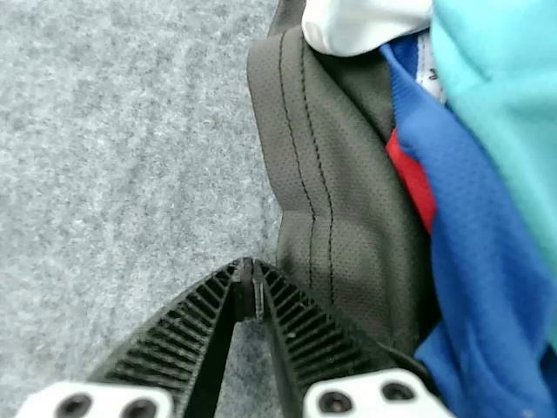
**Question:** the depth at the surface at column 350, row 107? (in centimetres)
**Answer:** 11.9 centimetres or so.

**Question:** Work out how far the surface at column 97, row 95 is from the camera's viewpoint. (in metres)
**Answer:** 0.144 metres or so.

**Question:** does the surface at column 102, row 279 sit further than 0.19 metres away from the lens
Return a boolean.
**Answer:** false

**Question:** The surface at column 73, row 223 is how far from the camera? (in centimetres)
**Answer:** Around 13.7 centimetres.

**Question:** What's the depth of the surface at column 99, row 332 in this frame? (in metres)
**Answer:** The surface at column 99, row 332 sits about 0.130 metres away.

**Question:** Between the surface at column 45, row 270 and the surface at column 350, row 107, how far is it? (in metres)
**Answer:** Estimated: 0.113 metres.

